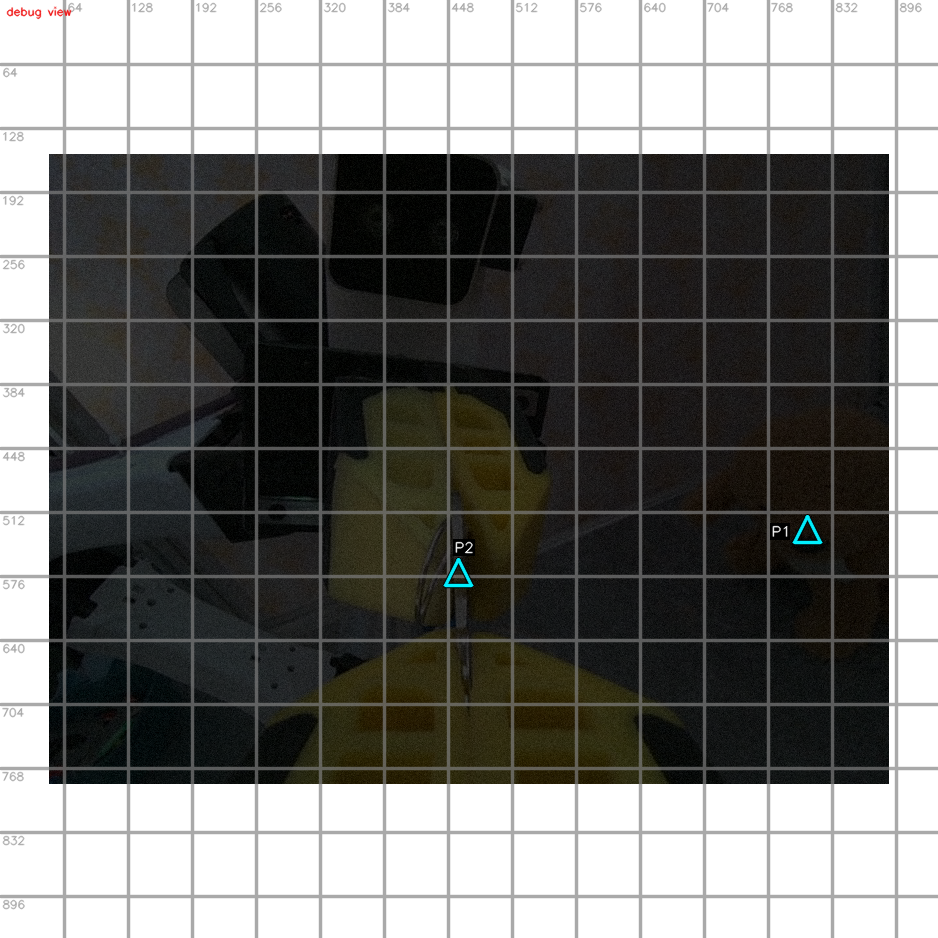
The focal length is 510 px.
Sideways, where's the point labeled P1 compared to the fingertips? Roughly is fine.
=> In the left-right direction, the point labeled P1 is displaced from the claw by 24 cm right.
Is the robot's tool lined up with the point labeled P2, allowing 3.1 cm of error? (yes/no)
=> yes
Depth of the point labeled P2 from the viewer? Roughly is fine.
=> The range from the camera to the point labeled P2 is 9 cm.
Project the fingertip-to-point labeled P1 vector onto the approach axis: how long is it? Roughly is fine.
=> The along-axis distance from the fingertips to the point labeled P1 works out to 25 cm.
